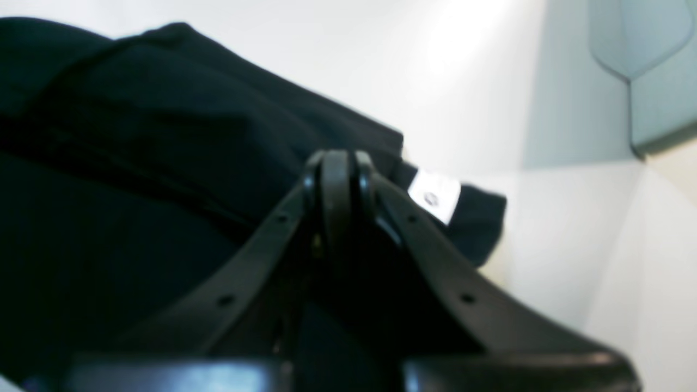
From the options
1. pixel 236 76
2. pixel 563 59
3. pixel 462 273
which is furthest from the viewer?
pixel 563 59

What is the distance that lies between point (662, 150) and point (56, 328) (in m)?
0.497

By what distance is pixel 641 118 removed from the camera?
0.317 meters

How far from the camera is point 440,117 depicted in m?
0.268

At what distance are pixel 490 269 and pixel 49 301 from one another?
0.904 feet

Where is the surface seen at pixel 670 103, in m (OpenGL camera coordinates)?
(0.320, 0.093, -0.291)

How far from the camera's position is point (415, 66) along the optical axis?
277mm

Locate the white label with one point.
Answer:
(434, 196)

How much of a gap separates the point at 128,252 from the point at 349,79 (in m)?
0.199

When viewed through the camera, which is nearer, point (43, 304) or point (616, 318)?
point (43, 304)

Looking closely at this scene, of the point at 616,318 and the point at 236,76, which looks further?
the point at 616,318

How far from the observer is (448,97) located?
10.94 inches

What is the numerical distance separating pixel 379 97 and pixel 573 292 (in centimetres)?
23.5

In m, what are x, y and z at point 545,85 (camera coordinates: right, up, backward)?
(0.210, 0.119, -0.317)

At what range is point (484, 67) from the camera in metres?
0.301

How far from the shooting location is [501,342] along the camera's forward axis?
0.153ft

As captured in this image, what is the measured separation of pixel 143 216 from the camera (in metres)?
0.161

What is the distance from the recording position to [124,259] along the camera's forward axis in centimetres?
15.4
